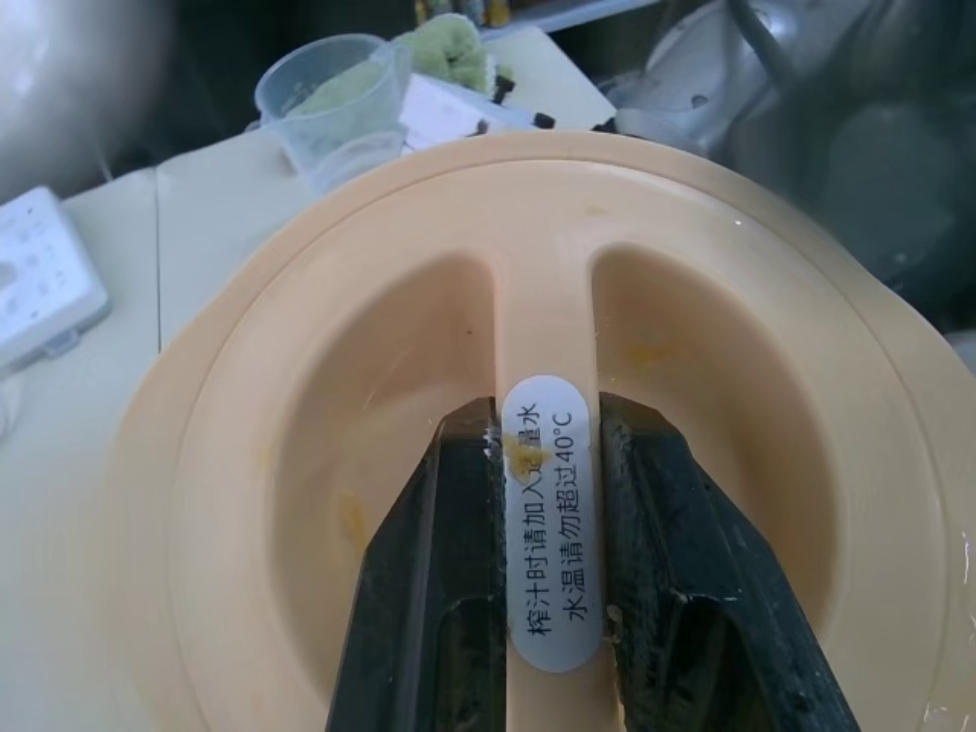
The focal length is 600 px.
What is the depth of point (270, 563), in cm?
9.1
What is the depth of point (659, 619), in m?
0.061
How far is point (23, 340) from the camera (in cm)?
40.8
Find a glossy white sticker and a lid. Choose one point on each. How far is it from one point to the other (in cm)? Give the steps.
Glossy white sticker: pixel (551, 507), depth ≈ 8.1 cm
Lid: pixel (604, 263), depth ≈ 10.5 cm
Offset in the image plane ≈ 3.9 cm
Depth offset = 10.5 − 8.1 = 2.4 cm
Distance = √(offset in the image plane² + depth offset²) = √(3.9² + 2.4²) = 4.6 cm
